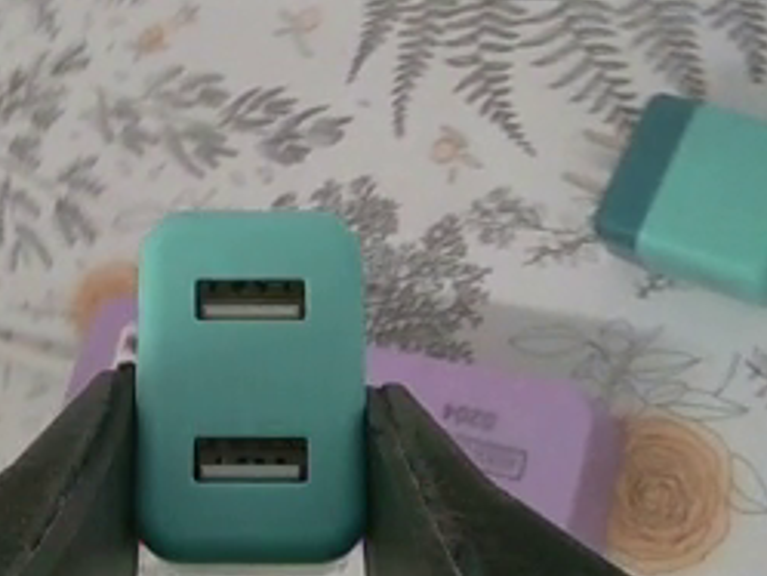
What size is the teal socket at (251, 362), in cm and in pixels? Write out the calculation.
Physical span ≈ 3.9 cm
Edge pixels: (251, 214), (251, 565)
Span in pixels = 565 - 214 = 351 px
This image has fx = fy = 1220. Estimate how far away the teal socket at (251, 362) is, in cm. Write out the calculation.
Depth = focal length · physical span / span in pixels = 1220 · 3.9 / 351 = 13.6 cm
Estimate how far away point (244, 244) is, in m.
0.137
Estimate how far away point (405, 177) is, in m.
0.368
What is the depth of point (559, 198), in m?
0.341
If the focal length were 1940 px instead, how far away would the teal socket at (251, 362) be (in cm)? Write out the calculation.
Depth = focal length · physical span / span in pixels = 1940 · 3.9 / 351 = 21.6 cm
